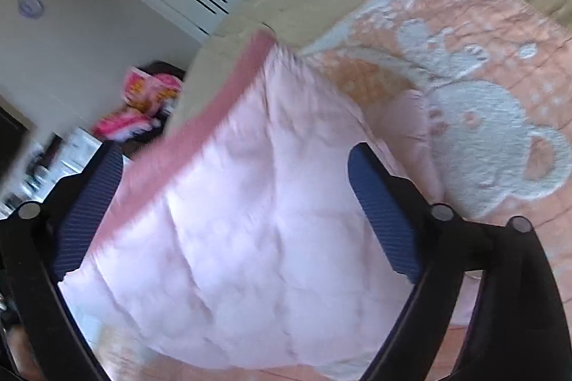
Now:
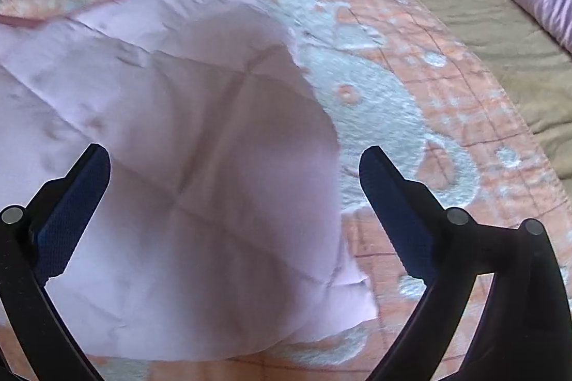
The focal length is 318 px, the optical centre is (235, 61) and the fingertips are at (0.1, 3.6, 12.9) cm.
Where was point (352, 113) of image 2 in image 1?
[476, 136]
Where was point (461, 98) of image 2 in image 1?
[553, 81]
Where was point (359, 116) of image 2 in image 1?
[481, 136]
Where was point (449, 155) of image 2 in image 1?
[548, 143]
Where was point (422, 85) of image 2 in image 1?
[522, 85]
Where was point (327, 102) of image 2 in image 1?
[458, 134]
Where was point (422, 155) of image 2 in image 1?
[528, 152]
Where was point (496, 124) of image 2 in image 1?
out of view
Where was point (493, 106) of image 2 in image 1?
out of view
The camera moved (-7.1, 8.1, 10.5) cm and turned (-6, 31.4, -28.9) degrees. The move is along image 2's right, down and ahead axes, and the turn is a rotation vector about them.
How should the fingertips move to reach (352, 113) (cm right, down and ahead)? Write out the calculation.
Match in image 1: (476, 136)
Lens distortion: too large to triangulate
Depth by eye ≈ 25.5 cm
Right of the camera ≈ 10.0 cm
Down from the camera ≈ 4.4 cm
Offset = (right, down, depth) - fingertips = (10.0, 4.4, 25.5) - (0.1, 3.6, 12.9) = (9.9, 0.8, 12.6) cm
Between the fingers? no
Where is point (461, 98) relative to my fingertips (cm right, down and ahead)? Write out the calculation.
Match in image 1: (553, 81)
Lens distortion: too large to triangulate
Depth by eye ≈ 23.8 cm
Right of the camera ≈ 20.9 cm
Down from the camera ≈ 3.4 cm
Offset = (right, down, depth) - fingertips = (20.9, 3.4, 23.8) - (0.1, 3.6, 12.9) = (20.8, -0.2, 10.9) cm
Between the fingers? no
